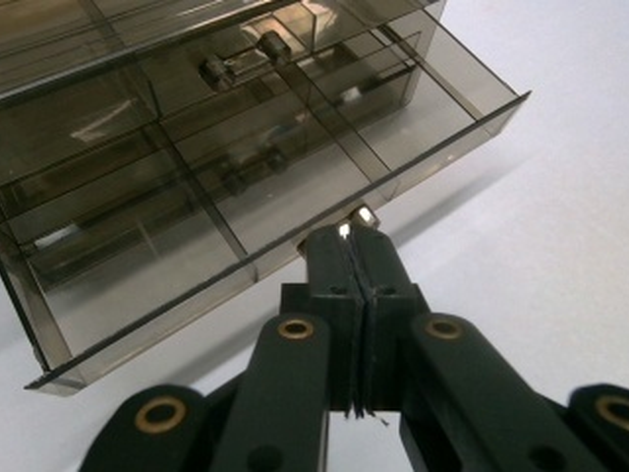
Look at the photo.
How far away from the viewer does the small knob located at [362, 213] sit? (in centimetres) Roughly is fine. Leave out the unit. 17
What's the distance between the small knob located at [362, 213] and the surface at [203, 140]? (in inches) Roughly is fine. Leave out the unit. 3
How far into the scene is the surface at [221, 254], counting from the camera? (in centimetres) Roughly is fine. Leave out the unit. 21
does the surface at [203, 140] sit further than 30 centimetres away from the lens nope
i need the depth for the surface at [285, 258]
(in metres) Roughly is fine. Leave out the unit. 0.17
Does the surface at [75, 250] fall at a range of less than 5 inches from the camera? nope
